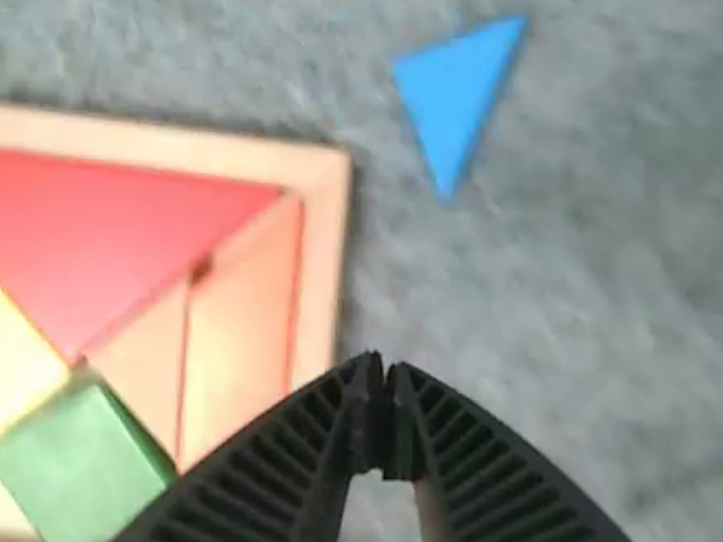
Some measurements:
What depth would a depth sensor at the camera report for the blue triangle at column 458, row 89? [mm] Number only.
188
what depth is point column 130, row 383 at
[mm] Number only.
205
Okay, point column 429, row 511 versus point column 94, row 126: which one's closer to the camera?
point column 429, row 511
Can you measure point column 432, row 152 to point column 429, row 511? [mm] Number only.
111
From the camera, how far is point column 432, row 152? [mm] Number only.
192
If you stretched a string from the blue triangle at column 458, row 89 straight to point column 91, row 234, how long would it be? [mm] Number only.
100
